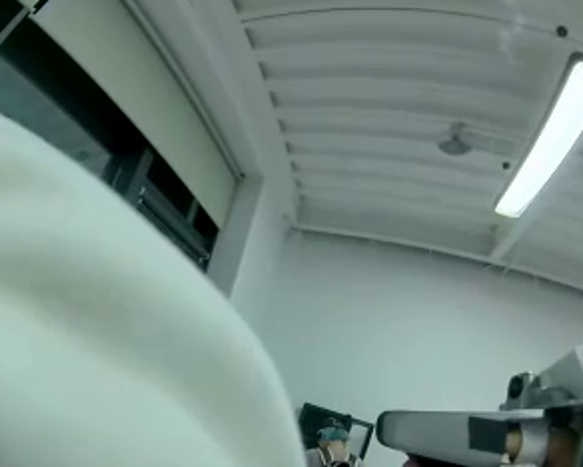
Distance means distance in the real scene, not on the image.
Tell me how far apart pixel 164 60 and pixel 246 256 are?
135.1 centimetres

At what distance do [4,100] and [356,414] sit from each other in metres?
4.43

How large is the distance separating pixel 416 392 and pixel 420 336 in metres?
0.50

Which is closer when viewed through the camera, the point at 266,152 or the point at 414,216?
the point at 266,152

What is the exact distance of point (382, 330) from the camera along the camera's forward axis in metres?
2.76

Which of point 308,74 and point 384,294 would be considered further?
point 384,294

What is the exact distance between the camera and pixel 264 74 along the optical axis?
201.1cm

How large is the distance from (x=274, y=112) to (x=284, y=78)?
287mm

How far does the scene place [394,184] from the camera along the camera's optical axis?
8.945 ft

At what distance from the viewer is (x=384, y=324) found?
2.78 metres

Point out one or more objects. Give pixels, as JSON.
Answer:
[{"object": "white cloth", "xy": [16, 466]}]

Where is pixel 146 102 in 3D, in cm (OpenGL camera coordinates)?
(-65.6, 68.5, -140.5)

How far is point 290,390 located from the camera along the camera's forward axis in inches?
101.62

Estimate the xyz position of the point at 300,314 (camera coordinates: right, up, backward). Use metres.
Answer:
(0.107, -0.762, -2.907)

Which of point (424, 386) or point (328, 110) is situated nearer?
point (328, 110)

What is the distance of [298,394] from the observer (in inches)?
100.66

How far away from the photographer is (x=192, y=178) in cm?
182.2

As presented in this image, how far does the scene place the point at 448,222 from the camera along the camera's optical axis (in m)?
2.94
